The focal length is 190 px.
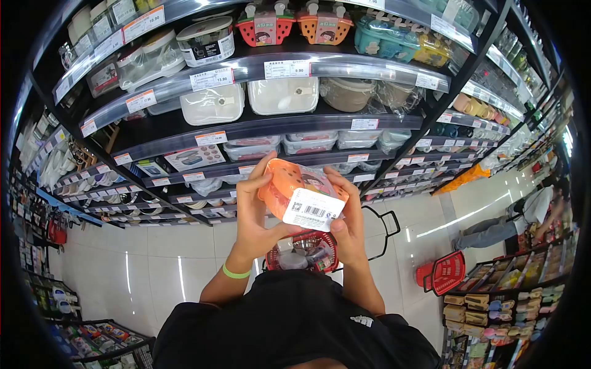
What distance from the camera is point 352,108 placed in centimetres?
52.0

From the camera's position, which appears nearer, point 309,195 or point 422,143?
point 309,195

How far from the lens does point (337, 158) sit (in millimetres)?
768

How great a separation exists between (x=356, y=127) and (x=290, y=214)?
0.429 m

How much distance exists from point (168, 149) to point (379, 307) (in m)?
0.770

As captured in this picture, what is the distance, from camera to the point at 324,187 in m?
0.241

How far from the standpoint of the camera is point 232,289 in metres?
0.320

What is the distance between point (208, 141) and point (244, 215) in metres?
0.350

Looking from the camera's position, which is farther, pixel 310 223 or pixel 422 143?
pixel 422 143

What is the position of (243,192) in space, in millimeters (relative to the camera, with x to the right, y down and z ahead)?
(-72, 18, 247)

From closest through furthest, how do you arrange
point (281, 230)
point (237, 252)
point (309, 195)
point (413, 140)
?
point (309, 195)
point (281, 230)
point (237, 252)
point (413, 140)

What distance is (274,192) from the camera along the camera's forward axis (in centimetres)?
24.1

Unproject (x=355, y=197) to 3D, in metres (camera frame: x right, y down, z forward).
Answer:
(0.087, 0.027, 0.275)

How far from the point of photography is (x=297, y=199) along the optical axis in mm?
220

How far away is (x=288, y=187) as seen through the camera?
22.6 centimetres

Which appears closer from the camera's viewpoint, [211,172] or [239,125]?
[239,125]

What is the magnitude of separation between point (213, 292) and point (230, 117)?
1.454 ft

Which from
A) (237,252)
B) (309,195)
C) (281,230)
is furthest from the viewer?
(237,252)

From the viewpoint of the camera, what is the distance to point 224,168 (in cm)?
71.2

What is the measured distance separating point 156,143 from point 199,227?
1.095 m

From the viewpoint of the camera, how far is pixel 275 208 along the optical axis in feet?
0.767

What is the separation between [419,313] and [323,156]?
185.1cm

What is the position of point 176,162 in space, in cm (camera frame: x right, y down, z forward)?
(-45.9, -6.2, 61.1)
